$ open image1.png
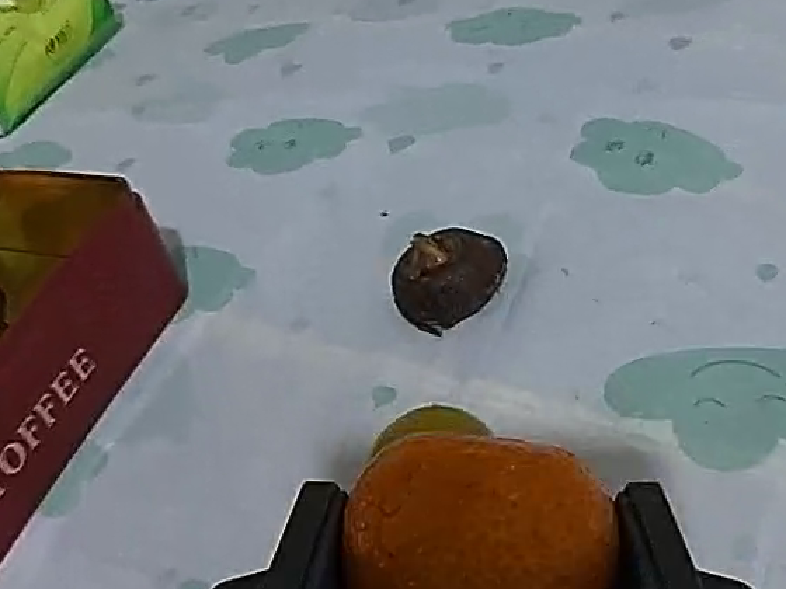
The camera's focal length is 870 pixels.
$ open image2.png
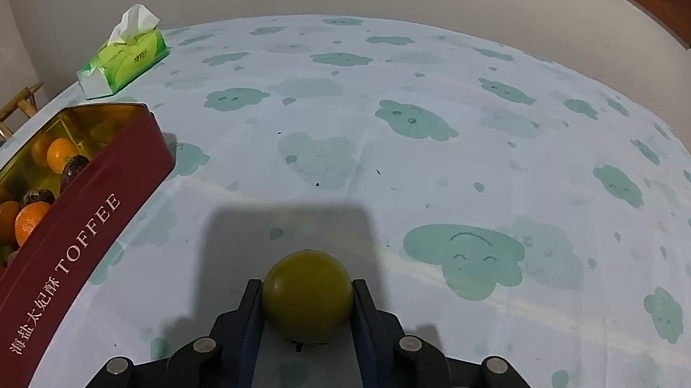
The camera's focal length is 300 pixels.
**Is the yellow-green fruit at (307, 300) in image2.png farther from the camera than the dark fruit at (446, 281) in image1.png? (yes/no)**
no

